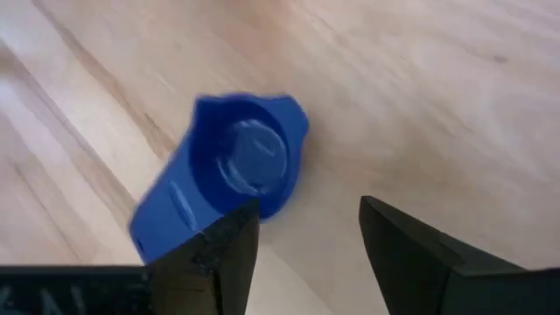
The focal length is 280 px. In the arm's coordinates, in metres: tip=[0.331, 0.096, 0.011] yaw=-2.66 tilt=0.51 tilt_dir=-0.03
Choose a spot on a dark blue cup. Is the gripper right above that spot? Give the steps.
Dark blue cup: pixel (234, 162)
Going straight down, the gripper lands at: (321, 198)
Gap right in the picture ≈ -0.040 m
Gap up in the picture ≈ 0.015 m
Picture right, in the arm's axes = (cos(yaw), sin(yaw)) = (cos(-2.66), sin(-2.66)) = (-0.886, -0.463)
Picture up, in the arm's axes = (-sin(yaw), cos(yaw)) = (0.463, -0.886)
Move = gap right * picture right + gap up * picture up = -0.040 * (-0.886, -0.463) + 0.015 * (0.463, -0.886) = (0.042, 0.005) m
Goal = tip + move = (0.331, 0.096) + (0.042, 0.005) = (0.373, 0.101) m
Length of the move = sqrt(0.042^2 + 0.005^2) = 0.042 m
Lined up (within 0.02 m)? 0.042 >= 0.02, so no
